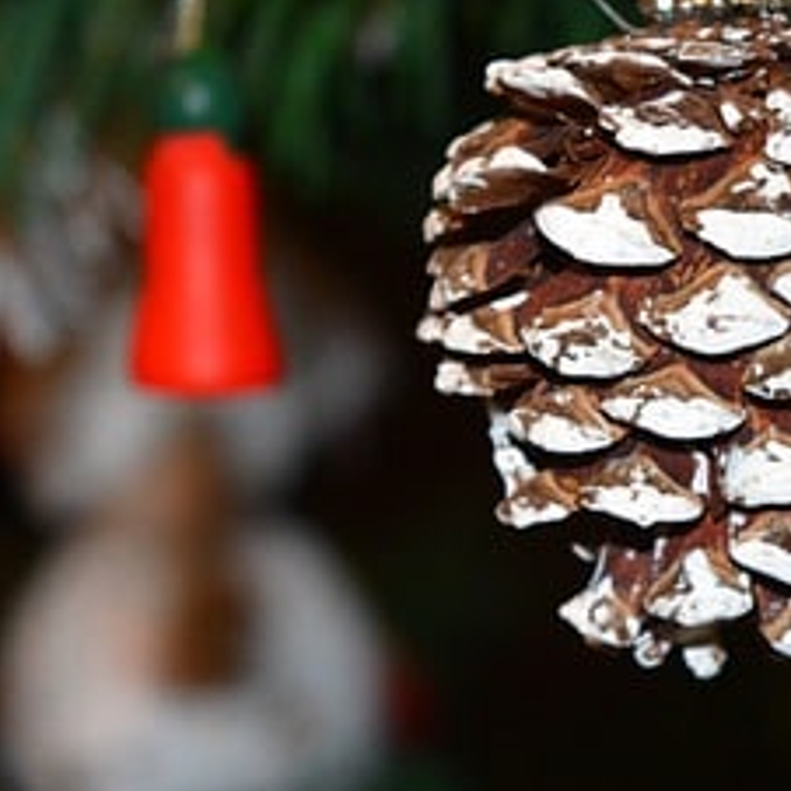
the red cone ornament at pixel 201,250 span: 3.5 cm
the red cone ornament at pixel 201,250 z-depth: 35.9 cm
lens-to-pine cone ornament at pixel 729,288 distance: 28.0 cm
